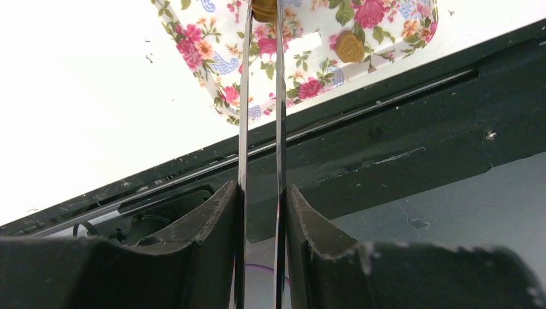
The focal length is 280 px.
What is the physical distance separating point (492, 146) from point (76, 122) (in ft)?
1.550

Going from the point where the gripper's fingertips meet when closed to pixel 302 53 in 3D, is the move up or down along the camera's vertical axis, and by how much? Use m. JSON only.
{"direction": "up", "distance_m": 0.115}

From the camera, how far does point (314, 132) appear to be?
319 millimetres

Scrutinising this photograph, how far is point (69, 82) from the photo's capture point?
27.8cm

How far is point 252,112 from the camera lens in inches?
11.34

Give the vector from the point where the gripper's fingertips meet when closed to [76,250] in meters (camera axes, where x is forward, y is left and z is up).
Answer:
(-0.117, 0.018, 0.006)

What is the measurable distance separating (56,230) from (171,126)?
26.7 cm

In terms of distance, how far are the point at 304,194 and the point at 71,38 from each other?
0.297 metres

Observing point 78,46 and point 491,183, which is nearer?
point 78,46

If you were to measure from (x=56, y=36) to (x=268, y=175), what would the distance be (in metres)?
0.253

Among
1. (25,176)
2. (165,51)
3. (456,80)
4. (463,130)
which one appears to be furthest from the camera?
(25,176)

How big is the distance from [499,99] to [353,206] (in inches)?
7.88

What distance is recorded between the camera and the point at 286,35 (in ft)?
0.827

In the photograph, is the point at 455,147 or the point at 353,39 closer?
the point at 353,39

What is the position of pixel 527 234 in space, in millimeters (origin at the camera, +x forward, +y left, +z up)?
(404, -376, -111)

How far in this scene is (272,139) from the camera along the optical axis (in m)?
0.321

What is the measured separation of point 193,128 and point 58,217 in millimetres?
267

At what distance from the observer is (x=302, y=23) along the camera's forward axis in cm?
24.7

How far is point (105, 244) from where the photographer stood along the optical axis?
0.116 ft

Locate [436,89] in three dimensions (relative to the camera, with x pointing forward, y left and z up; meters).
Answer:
(0.290, -0.173, 0.072)

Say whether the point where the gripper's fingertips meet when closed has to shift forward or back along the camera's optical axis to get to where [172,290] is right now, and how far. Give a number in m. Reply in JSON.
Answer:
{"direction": "back", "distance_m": 0.095}

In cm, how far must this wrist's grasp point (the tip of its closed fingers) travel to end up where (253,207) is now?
23.0

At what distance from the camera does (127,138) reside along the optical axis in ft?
1.033

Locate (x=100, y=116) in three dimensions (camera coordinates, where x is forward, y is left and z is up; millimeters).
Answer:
(299, 186, 45)

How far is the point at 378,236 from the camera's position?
1.340ft

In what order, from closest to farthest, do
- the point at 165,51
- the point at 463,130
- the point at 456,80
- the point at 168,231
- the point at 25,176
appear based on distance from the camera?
the point at 168,231 → the point at 165,51 → the point at 456,80 → the point at 463,130 → the point at 25,176
